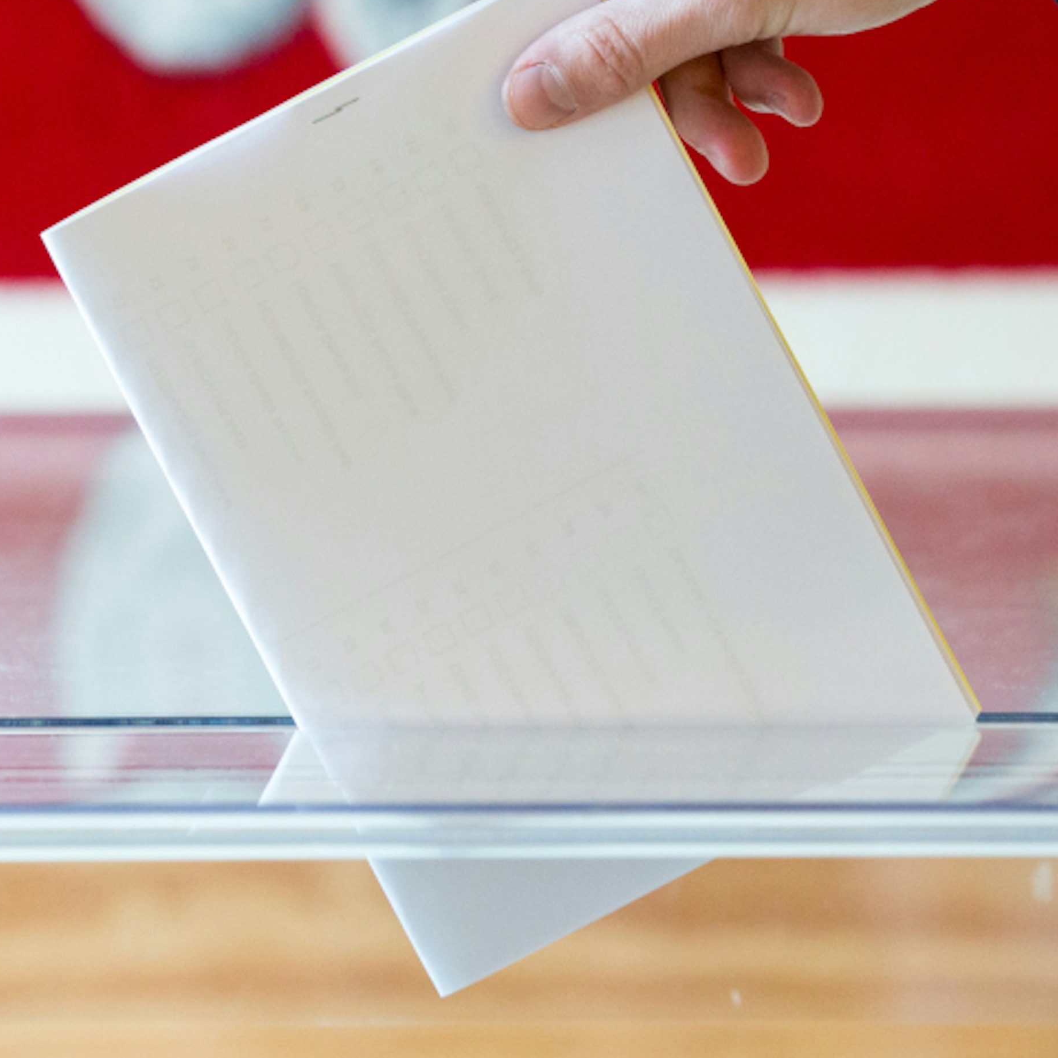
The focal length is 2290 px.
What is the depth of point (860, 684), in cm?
54.9
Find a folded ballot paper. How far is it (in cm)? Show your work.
Position in the image: (493, 442)
Edge pixels: (247, 124), (776, 785)
Size in the image = √((776 − 247)² + (785 − 124)²) = 847 px
Physical size ≈ 20.7 cm
Distance = focal length × physical size ÷ size in the image = 2290 × 20.7 ÷ 847 = 56.0 cm
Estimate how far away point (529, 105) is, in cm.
57.1
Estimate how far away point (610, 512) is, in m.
0.560
